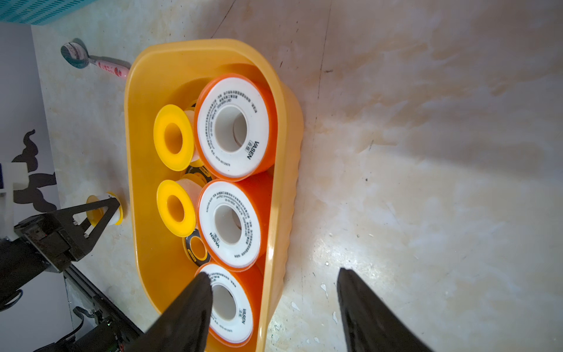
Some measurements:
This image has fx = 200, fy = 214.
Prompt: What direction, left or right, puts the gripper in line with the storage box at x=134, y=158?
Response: left

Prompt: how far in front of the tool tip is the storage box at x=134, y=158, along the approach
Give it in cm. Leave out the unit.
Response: 11.6

